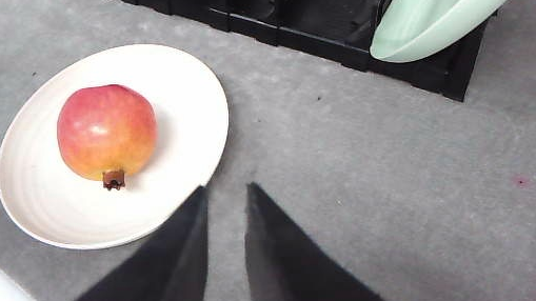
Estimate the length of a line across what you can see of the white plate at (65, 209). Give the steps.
True size ~ 20.1 cm
Edge pixels: (21, 227), (202, 64)
Size in the image = sqrt((202 - 21)**2 + (227 - 64)**2) = 244 px
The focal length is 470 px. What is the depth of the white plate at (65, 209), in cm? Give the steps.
Distance from the camera = focal length * true size / size in the image = 470 * 20.1 / 244 = 38.7 cm
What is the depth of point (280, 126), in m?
0.408
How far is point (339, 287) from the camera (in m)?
0.076
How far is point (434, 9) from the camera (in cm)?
39.9
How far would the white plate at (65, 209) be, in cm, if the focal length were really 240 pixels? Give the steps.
Distance from the camera = focal length * true size / size in the image = 240 * 20.1 / 244 = 19.8 cm
